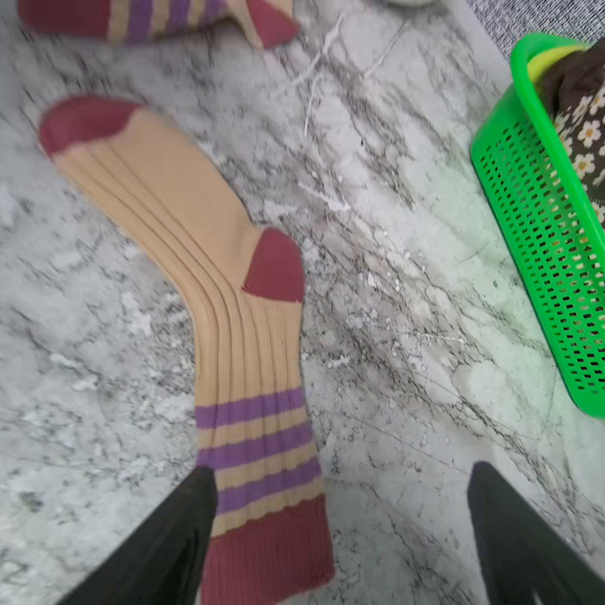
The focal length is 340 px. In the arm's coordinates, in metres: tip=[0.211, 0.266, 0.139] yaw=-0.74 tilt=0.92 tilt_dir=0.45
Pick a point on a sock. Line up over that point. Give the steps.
Sock: pixel (274, 28)
Going straight down, the gripper lands at: (253, 459)
Error right in the image: about -0.021 m, after correcting for the viewing angle (in raw pixels, the point is right of the landing spot)
Error up in the image: about 0.307 m
Image right, in the arm's axes = (cos(yaw), sin(yaw)) = (cos(-0.74), sin(-0.74)) = (0.738, -0.674)
Image up, in the arm's axes = (-sin(yaw), cos(yaw)) = (0.674, 0.738)
Move = error right * image right + error up * image up = -0.021 * (0.738, -0.674) + 0.307 * (0.674, 0.738) = (0.191, 0.241) m
Goal = tip + move = (0.211, 0.266) + (0.191, 0.241) = (0.402, 0.507) m
Distance to move = sqrt(0.191^2 + 0.241^2) = 0.308 m
Lined up before moving (within 0.02 m)? 0.308 >= 0.02, so no
